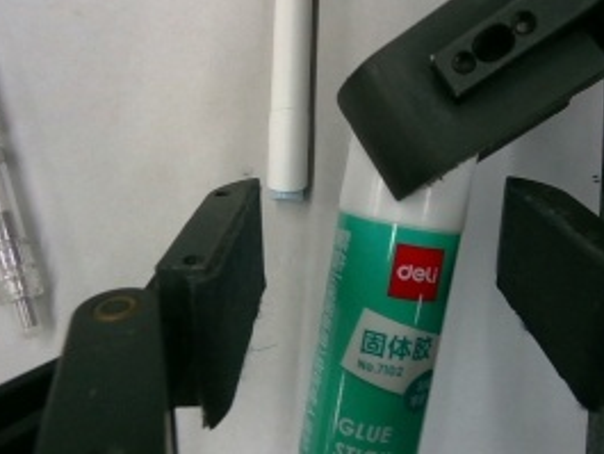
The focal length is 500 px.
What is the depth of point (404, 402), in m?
0.091
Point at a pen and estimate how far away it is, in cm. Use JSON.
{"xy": [7, 274], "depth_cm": 15.0}
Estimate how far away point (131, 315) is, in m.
0.065
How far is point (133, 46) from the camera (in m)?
0.168
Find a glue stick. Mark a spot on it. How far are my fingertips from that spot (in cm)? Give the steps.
Where the fingertips would meet: at (384, 213), depth ~ 11.4 cm
Glue stick: at (397, 236), depth ~ 8.8 cm
Ahead = object depth - fingertip depth = 8.8 - 11.4 = -2.6 cm
Right of the fingertips ~ 0.0 cm
Down from the fingertips ~ 0.2 cm
Total distance = sqrt(ahead**2 + right**2 + down**2) = sqrt((-2.6)**2 + 0.0**2 + 0.2**2) = 2.6 cm
